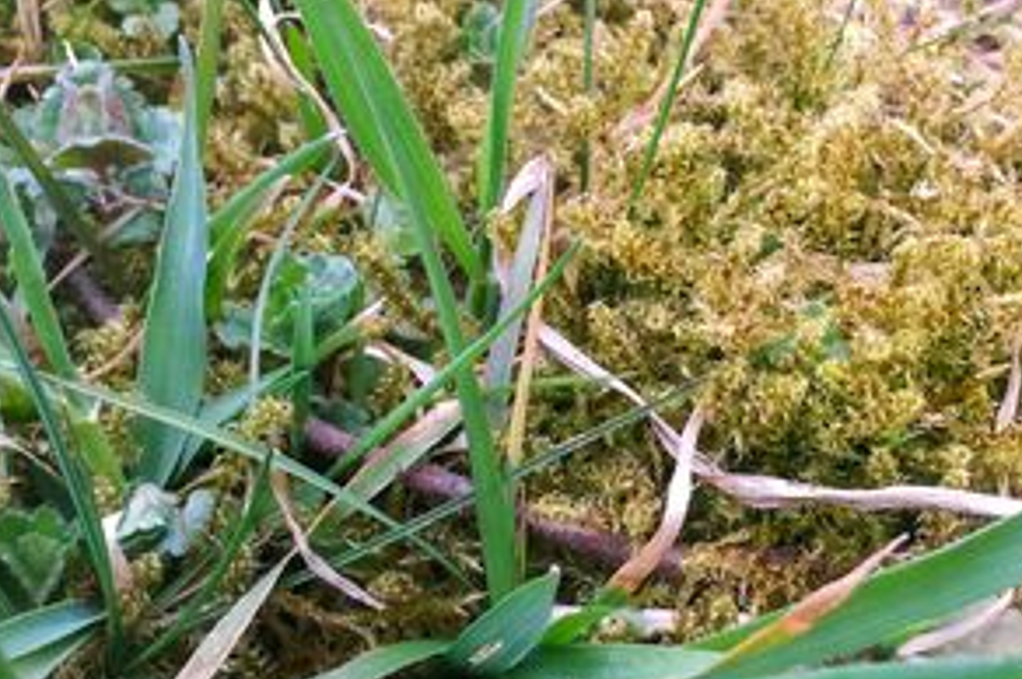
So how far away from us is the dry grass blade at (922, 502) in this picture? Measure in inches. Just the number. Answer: 9.0
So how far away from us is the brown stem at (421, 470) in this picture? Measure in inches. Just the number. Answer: 9.2
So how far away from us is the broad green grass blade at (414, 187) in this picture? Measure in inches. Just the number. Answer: 8.9
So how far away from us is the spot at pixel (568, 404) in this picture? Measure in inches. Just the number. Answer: 9.6
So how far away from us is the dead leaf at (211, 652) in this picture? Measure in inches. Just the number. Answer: 8.6
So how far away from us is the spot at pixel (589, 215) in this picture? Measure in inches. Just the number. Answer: 9.6
